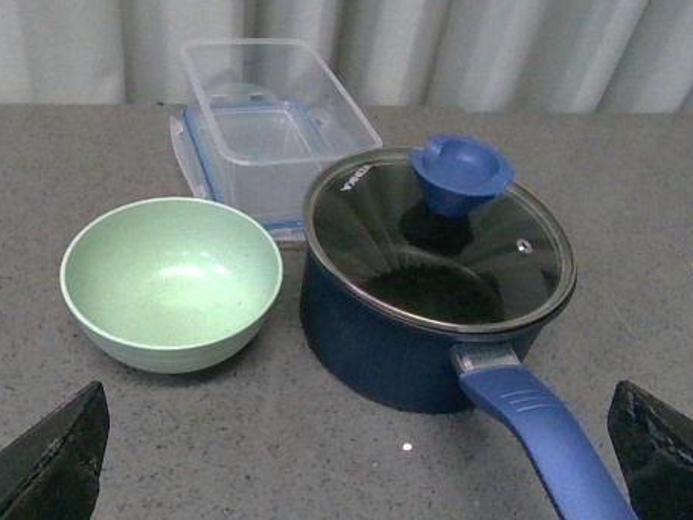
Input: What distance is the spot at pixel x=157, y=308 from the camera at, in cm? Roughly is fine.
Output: I'd say 40 cm.
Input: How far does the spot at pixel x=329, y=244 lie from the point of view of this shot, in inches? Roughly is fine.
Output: Somewhere near 14 in.
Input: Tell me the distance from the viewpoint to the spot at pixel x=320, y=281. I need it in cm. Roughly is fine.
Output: 36 cm or so.
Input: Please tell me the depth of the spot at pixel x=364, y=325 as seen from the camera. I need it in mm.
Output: 347 mm from the camera.
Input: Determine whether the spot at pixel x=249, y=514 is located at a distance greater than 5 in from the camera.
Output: Yes.
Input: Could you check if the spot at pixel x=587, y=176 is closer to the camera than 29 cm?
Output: No.
